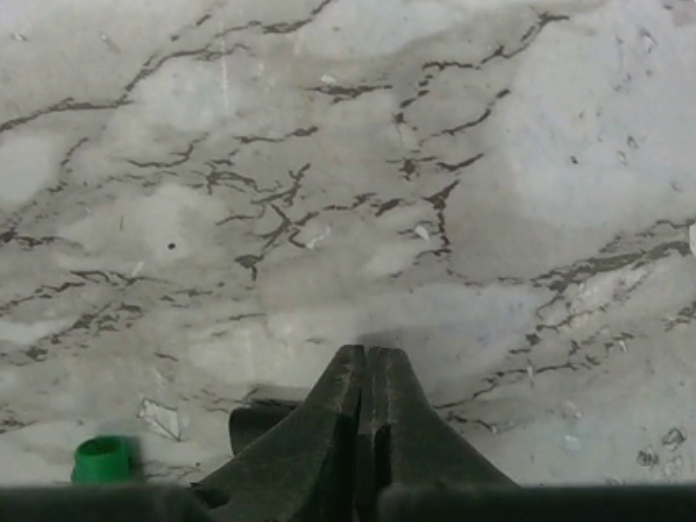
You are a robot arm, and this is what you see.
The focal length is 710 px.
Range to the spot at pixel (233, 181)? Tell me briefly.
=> Close to 0.148 m.
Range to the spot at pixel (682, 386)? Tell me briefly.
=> Close to 0.143 m.
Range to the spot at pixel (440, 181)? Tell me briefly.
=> Close to 0.141 m.
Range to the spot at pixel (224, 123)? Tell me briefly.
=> Close to 0.145 m.
